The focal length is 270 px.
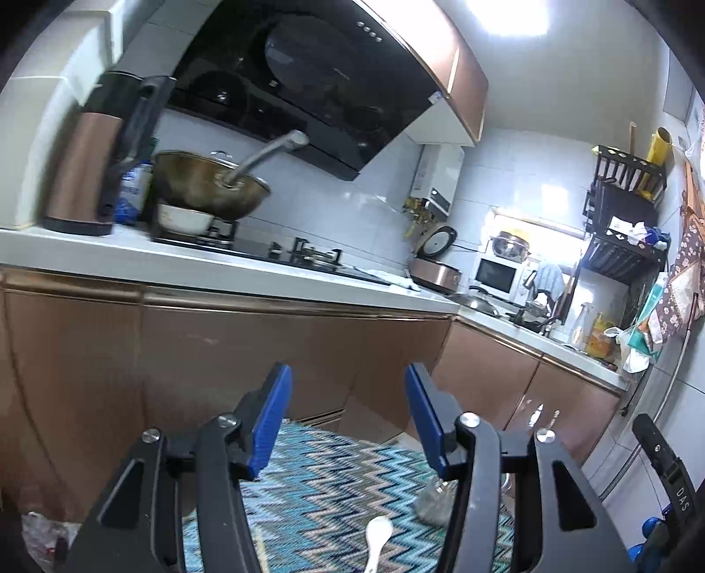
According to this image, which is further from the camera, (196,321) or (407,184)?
(407,184)

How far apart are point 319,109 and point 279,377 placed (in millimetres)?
944

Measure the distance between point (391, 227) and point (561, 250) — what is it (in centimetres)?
114.5

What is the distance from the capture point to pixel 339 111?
0.793 meters

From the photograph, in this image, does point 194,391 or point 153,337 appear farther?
point 194,391

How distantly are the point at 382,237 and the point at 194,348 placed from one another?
1284 millimetres

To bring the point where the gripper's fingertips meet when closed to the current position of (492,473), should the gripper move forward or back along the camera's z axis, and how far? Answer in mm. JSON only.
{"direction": "back", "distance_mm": 77}

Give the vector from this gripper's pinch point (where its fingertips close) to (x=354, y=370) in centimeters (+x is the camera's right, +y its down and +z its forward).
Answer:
(1.6, 17.4, 61.6)

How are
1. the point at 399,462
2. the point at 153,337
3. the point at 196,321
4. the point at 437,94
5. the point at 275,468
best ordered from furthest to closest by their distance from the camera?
1. the point at 437,94
2. the point at 399,462
3. the point at 275,468
4. the point at 196,321
5. the point at 153,337

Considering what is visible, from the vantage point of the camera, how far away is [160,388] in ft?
1.197

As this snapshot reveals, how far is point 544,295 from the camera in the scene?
120.3cm

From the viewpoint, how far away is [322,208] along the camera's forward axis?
1175 mm

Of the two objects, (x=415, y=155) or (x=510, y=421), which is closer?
(x=510, y=421)

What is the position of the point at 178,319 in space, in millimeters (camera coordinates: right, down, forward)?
(-267, 36, 363)

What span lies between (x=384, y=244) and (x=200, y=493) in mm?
1560

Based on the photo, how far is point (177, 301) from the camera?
1.156 ft

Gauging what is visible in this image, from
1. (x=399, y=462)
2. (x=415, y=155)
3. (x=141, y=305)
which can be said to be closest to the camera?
(x=141, y=305)

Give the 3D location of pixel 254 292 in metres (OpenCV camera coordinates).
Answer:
(-0.162, -0.007, 0.441)

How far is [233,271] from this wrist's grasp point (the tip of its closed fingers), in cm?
33.6

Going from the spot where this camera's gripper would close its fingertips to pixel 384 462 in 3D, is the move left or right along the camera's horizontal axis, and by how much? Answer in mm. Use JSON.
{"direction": "right", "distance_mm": 81}

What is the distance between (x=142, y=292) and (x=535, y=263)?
6.122 ft

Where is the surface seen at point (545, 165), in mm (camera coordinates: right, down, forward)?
(1345, -900, 1318)

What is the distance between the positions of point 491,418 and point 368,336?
0.763 meters

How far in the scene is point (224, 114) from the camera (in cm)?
66.1

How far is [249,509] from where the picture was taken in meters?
0.311

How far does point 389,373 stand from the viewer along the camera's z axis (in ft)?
2.985

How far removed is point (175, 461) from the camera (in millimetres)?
61
